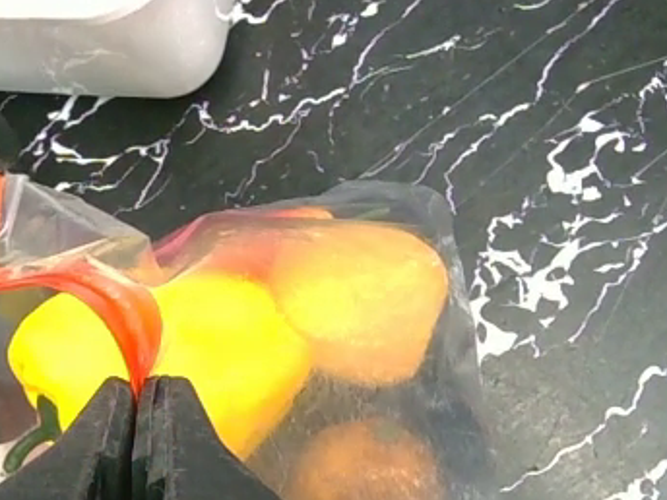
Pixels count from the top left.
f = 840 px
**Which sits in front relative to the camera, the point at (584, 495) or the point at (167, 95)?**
the point at (584, 495)

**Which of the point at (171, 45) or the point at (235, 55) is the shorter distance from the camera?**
the point at (171, 45)

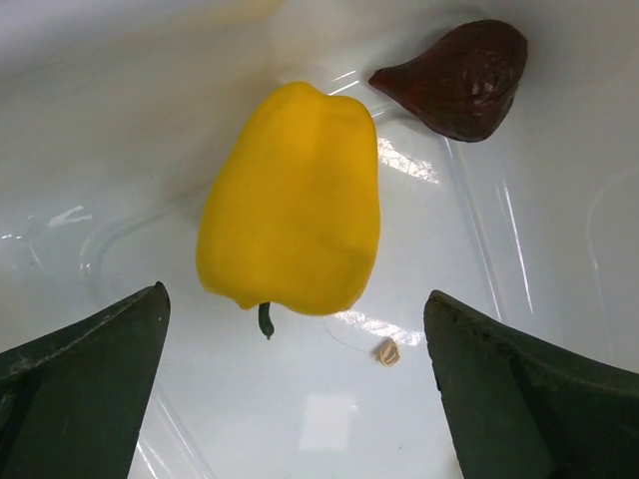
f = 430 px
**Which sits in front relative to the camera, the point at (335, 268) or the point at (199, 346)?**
the point at (335, 268)

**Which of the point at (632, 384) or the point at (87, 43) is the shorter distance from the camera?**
the point at (632, 384)

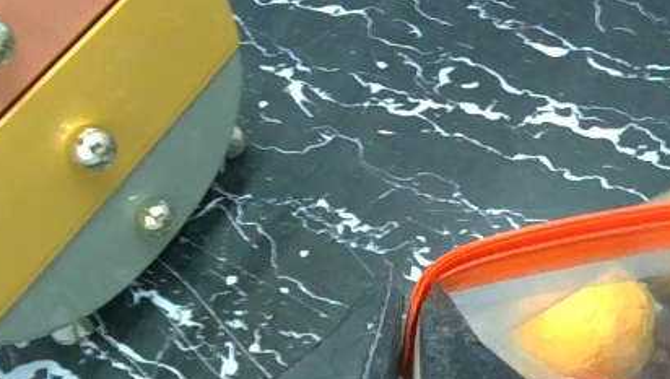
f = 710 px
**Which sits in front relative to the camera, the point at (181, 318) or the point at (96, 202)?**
the point at (96, 202)

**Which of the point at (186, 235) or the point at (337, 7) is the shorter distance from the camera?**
the point at (186, 235)

